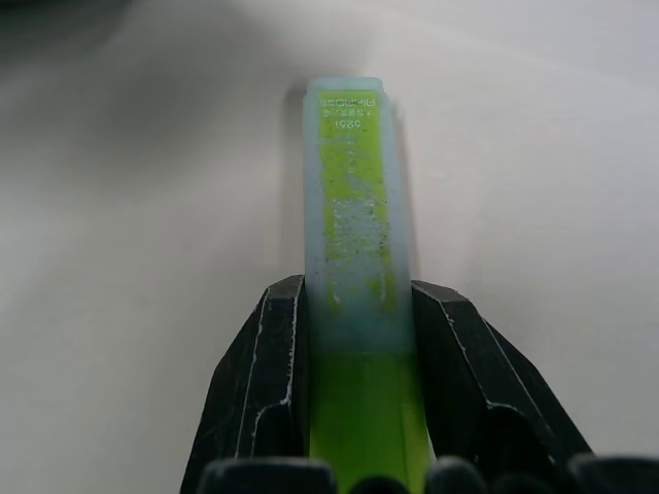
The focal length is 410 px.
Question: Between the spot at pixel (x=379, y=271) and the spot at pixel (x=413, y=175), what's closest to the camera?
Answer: the spot at pixel (x=379, y=271)

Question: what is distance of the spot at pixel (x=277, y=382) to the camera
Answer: 0.061 m

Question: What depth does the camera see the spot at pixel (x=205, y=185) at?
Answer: 0.122 m

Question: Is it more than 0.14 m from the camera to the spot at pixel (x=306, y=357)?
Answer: no

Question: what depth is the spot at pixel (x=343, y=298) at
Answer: 0.085 m

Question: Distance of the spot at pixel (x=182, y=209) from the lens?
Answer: 0.119 m

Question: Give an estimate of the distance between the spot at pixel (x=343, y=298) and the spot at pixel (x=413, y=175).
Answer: 0.058 m

